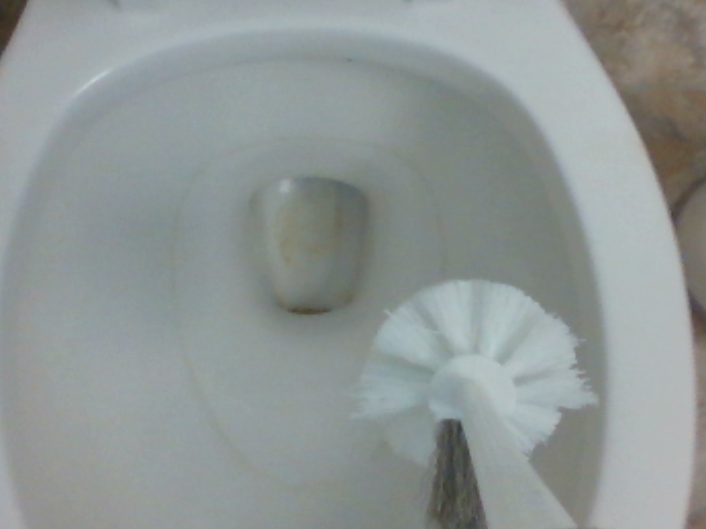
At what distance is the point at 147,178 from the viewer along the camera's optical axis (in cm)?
70.2

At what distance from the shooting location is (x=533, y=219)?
631mm

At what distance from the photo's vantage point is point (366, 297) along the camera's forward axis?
80.7 centimetres

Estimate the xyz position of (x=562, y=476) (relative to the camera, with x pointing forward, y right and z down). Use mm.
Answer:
(586, 97, 99)

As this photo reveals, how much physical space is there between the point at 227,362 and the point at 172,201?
0.344ft

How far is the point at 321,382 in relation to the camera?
2.497ft

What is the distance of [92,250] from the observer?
2.204ft

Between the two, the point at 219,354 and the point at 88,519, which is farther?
the point at 219,354

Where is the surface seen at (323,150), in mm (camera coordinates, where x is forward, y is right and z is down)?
(769, -18, -71)

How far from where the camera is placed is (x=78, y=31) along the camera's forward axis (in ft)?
1.951

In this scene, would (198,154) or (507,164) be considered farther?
(198,154)

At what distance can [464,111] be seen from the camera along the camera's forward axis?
64.6 centimetres

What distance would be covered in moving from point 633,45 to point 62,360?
22.12 inches

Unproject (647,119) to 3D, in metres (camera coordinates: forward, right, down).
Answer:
(0.984, 0.233, -0.115)

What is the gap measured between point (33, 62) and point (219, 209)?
21.7 cm

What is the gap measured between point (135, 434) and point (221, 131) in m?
0.180

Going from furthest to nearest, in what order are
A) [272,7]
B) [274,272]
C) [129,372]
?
1. [274,272]
2. [129,372]
3. [272,7]

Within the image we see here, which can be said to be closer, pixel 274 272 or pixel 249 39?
pixel 249 39

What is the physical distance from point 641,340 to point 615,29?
1.603 feet

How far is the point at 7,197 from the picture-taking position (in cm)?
58.3

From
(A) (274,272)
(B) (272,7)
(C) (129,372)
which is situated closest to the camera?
(B) (272,7)

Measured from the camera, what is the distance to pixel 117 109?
0.627 m

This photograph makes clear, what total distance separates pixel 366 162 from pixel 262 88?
0.120 meters
